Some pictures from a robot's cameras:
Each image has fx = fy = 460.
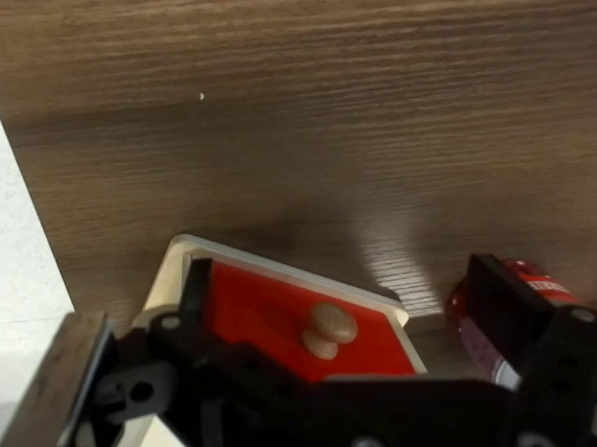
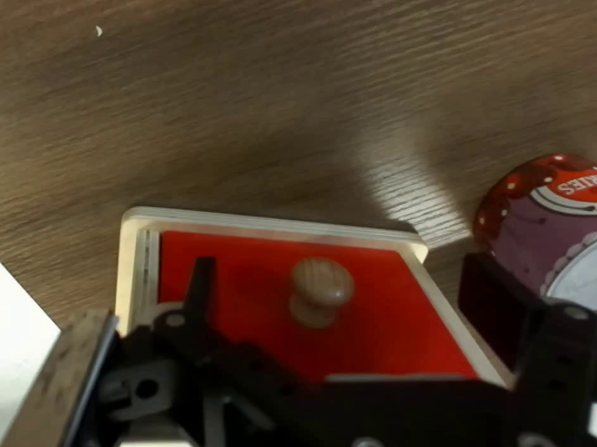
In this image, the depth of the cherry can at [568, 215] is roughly 0.185 m.
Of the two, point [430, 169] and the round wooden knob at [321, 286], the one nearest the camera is the round wooden knob at [321, 286].
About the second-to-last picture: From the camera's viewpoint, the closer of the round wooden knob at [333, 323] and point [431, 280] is the round wooden knob at [333, 323].
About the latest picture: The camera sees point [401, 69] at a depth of 0.187 m.
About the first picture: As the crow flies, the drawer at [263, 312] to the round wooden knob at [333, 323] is 0.036 m.
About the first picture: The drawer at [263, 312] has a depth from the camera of 0.225 m.
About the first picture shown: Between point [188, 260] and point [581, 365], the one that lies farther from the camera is point [188, 260].
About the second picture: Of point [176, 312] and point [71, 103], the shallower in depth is point [176, 312].
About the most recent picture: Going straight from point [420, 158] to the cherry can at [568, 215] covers 0.061 m.
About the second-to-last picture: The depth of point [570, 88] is 0.234 m.
